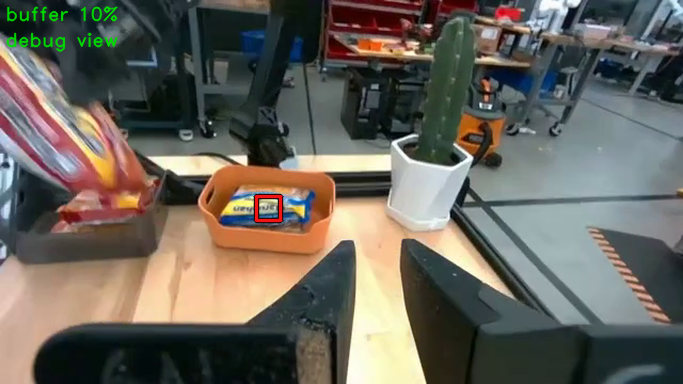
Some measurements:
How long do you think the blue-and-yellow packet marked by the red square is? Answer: Roughly 13 centimetres.
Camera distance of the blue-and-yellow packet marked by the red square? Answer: Roughly 52 centimetres.
